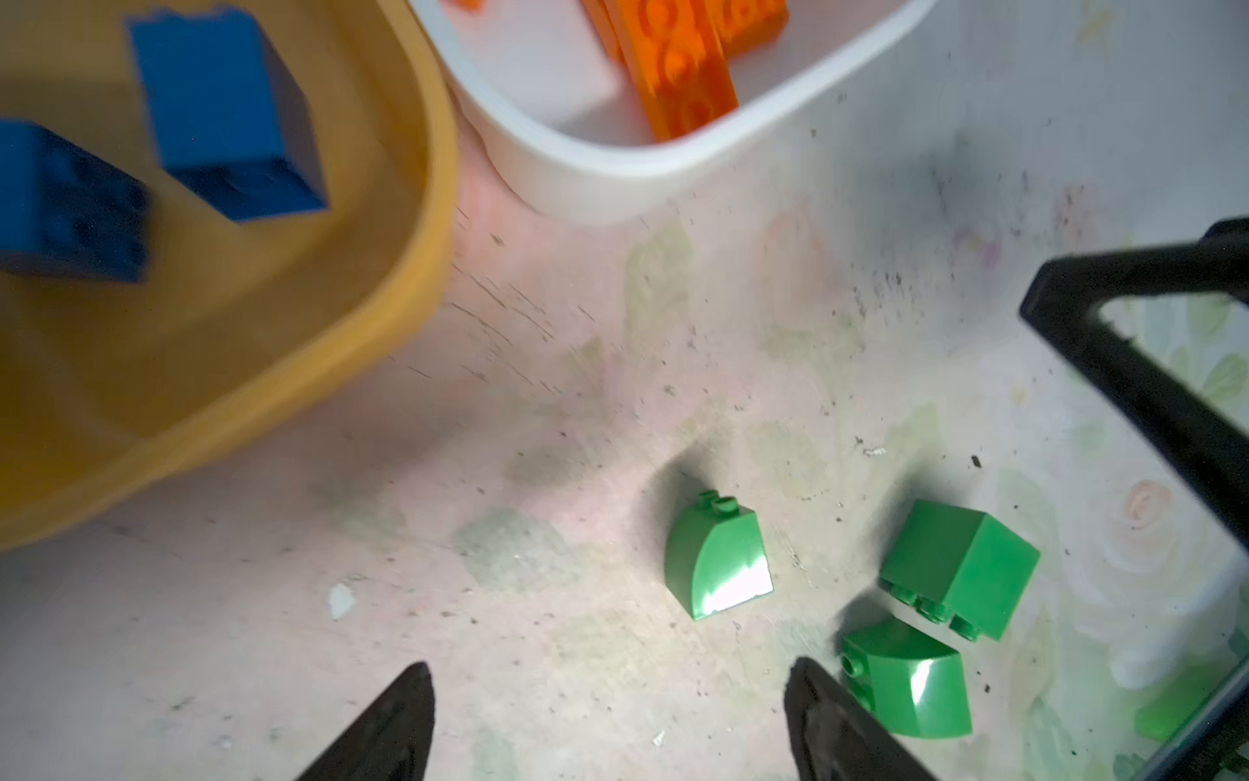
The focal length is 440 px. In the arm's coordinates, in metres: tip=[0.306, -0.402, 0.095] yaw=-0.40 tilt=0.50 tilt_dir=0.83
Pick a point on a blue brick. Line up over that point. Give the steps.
Blue brick: pixel (228, 107)
Spot straight below the gripper: (567, 561)
Error right in the picture ≈ -0.095 m
Error up in the picture ≈ 0.132 m
Picture right, in the arm's axes = (cos(yaw), sin(yaw)) = (cos(-0.40), sin(-0.40)) = (0.921, -0.389)
Picture up, in the arm's axes = (-sin(yaw), cos(yaw)) = (0.389, 0.921)
Move = error right · picture right + error up · picture up = -0.095 · (0.921, -0.389) + 0.132 · (0.389, 0.921) = (-0.036, 0.159) m
Target = tip + move = (0.306, -0.402) + (-0.036, 0.159) = (0.270, -0.243) m
Length of the move = √((-0.036)² + 0.159²) = 0.163 m
Already lined up (within 0.02 m)? 0.163 ≥ 0.02, so no
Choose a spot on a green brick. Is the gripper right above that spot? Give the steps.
Green brick: pixel (960, 565)
Spot straight below the gripper: (567, 561)
Error right in the picture ≈ 0.150 m
Error up in the picture ≈ -0.002 m
Picture right, in the arm's axes = (cos(yaw), sin(yaw)) = (cos(-0.40), sin(-0.40)) = (0.921, -0.389)
Picture up, in the arm's axes = (-sin(yaw), cos(yaw)) = (0.389, 0.921)
Move = error right · picture right + error up · picture up = 0.150 · (0.921, -0.389) + (-0.002) · (0.389, 0.921) = (0.137, -0.060) m
Target = tip + move = (0.306, -0.402) + (0.137, -0.060) = (0.443, -0.462) m
Length of the move = √(0.137² + (-0.060)²) = 0.150 m
Lined up (within 0.02 m)? 0.150 ≥ 0.02, so no
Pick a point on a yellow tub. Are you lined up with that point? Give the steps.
Yellow tub: pixel (145, 375)
Spot straight below the gripper: (567, 561)
Error right in the picture ≈ -0.139 m
Error up in the picture ≈ 0.067 m
Picture right, in the arm's axes = (cos(yaw), sin(yaw)) = (cos(-0.40), sin(-0.40)) = (0.921, -0.389)
Picture up, in the arm's axes = (-sin(yaw), cos(yaw)) = (0.389, 0.921)
Move = error right · picture right + error up · picture up = -0.139 · (0.921, -0.389) + 0.067 · (0.389, 0.921) = (-0.102, 0.116) m
Target = tip + move = (0.306, -0.402) + (-0.102, 0.116) = (0.204, -0.286) m
Length of the move = √((-0.102)² + 0.116²) = 0.154 m
Lined up (within 0.02 m)? 0.154 ≥ 0.02, so no
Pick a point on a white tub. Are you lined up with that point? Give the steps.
White tub: pixel (548, 101)
Spot straight below the gripper: (567, 561)
Error right in the picture ≈ -0.007 m
Error up in the picture ≈ 0.164 m
Picture right, in the arm's axes = (cos(yaw), sin(yaw)) = (cos(-0.40), sin(-0.40)) = (0.921, -0.389)
Picture up, in the arm's axes = (-sin(yaw), cos(yaw)) = (0.389, 0.921)
Move = error right · picture right + error up · picture up = -0.007 · (0.921, -0.389) + 0.164 · (0.389, 0.921) = (0.057, 0.154) m
Target = tip + move = (0.306, -0.402) + (0.057, 0.154) = (0.363, -0.248) m
Length of the move = √(0.057² + 0.154²) = 0.164 m
Lined up (within 0.02 m)? 0.164 ≥ 0.02, so no
